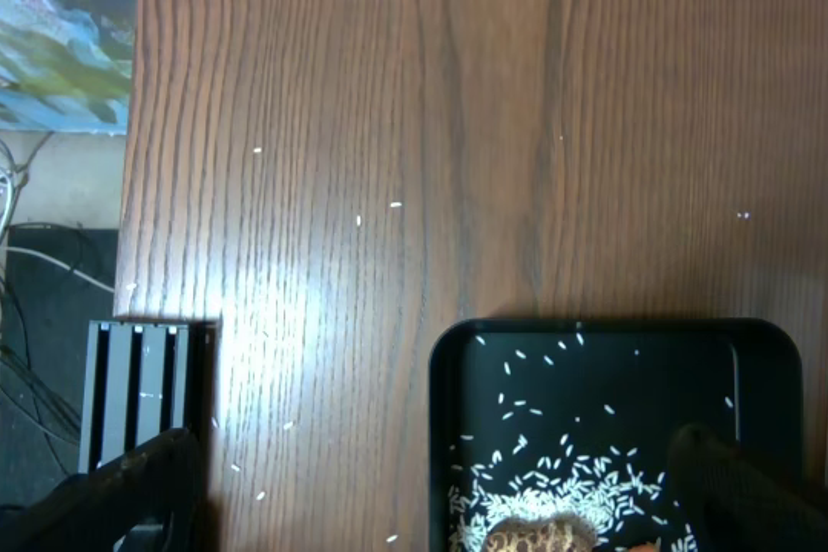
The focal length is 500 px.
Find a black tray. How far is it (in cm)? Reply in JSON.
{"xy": [655, 368], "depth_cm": 28.6}
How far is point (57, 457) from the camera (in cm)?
111.7
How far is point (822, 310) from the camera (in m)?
0.287
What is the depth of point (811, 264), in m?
0.289
